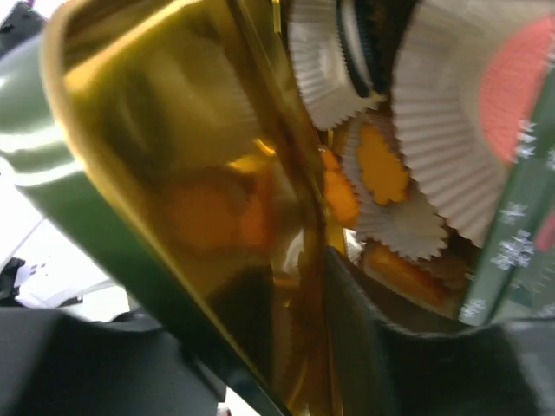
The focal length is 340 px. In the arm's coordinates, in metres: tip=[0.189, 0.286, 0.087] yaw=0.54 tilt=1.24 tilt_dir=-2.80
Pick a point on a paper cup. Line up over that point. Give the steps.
Paper cup: pixel (453, 38)
Spot straight below the gripper: (389, 226)
Gap right in the image ~ 0.000 m
Gap up in the image ~ 0.082 m
Image right, in the arm's axes = (cos(yaw), sin(yaw)) = (cos(0.54), sin(0.54)) = (0.858, 0.514)
Image up, in the arm's axes = (-sin(yaw), cos(yaw)) = (-0.514, 0.858)
Move = gap right * image right + gap up * image up = 0.000 * (0.858, 0.514) + 0.082 * (-0.514, 0.858) = (-0.042, 0.070) m
Goal = tip + move = (0.189, 0.286) + (-0.042, 0.070) = (0.147, 0.356) m
Length of the move = sqrt((-0.042)**2 + 0.070**2) = 0.082 m
Lined up before moving (within 0.02 m)? 0.082 >= 0.02, so no
